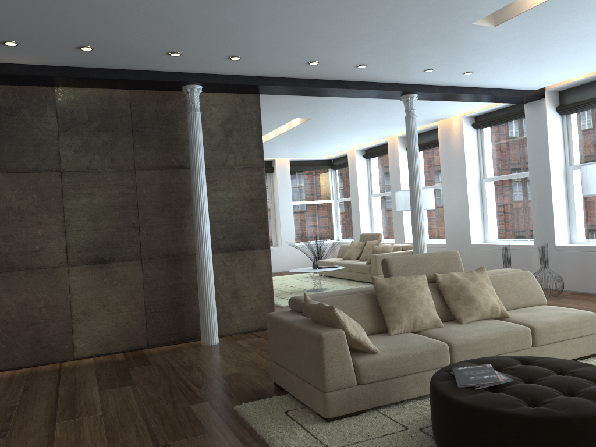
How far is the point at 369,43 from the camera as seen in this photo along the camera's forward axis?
508 cm

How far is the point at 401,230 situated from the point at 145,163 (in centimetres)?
687

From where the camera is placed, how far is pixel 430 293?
4.19 metres

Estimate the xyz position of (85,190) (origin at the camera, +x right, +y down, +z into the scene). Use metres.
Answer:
(-2.29, -0.36, 5.55)

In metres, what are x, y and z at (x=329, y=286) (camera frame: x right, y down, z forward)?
(0.60, 1.21, 9.89)

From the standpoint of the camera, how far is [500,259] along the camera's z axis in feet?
28.7

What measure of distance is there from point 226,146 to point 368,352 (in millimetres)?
3505

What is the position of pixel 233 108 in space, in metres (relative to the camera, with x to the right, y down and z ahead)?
(-0.78, -1.39, 6.23)

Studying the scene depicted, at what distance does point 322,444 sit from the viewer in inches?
115

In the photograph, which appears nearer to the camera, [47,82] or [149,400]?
[149,400]

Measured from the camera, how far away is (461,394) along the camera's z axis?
105 inches

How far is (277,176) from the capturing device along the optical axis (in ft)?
45.0

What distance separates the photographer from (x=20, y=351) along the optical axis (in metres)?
5.27

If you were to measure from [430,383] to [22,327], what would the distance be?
169 inches

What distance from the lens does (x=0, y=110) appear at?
525 centimetres

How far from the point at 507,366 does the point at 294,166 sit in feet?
37.4

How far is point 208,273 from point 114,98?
2197mm

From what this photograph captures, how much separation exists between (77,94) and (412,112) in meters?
4.15

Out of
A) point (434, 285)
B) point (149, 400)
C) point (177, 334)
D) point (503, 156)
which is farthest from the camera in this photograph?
point (503, 156)

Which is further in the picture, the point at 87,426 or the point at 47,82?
the point at 47,82

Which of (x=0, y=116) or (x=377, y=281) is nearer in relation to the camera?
(x=377, y=281)

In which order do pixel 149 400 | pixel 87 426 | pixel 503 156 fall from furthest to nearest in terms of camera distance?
1. pixel 503 156
2. pixel 149 400
3. pixel 87 426

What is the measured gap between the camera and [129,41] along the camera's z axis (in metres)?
4.57
